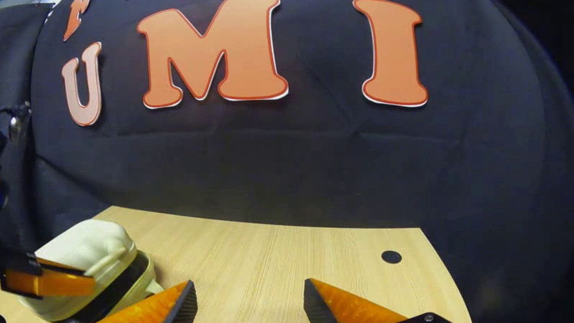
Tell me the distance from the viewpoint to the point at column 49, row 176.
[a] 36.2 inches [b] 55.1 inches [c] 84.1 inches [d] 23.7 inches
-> d
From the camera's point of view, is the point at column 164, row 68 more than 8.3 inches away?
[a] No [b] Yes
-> b
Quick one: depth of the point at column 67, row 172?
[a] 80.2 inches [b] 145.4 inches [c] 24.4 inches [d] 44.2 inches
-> c
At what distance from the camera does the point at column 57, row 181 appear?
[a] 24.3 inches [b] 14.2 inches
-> a
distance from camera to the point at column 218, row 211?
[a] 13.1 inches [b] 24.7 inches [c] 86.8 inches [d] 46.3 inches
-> b
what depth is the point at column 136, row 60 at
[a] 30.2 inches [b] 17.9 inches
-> b
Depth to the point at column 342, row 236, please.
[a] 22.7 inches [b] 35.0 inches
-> a
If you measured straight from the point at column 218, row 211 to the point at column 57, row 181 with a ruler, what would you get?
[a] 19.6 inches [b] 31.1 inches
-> b
